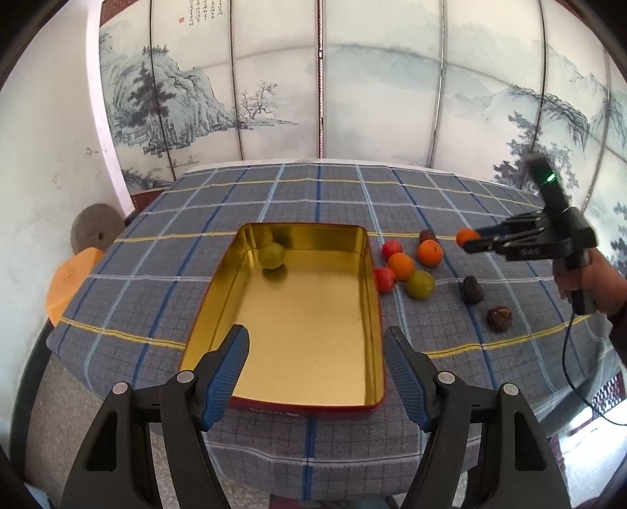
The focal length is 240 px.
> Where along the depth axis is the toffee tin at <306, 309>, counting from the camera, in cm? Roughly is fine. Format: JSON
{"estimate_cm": 28}
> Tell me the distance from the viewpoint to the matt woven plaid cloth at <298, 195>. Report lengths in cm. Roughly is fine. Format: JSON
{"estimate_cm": 50}
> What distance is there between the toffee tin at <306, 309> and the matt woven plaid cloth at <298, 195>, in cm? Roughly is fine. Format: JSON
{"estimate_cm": 29}
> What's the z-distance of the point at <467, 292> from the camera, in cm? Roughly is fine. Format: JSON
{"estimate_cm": 27}
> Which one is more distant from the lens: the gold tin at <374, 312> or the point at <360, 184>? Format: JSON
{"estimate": "point at <360, 184>"}
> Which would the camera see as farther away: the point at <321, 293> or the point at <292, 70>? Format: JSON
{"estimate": "point at <292, 70>"}
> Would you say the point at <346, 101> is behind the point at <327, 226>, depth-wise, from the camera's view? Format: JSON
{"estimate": true}
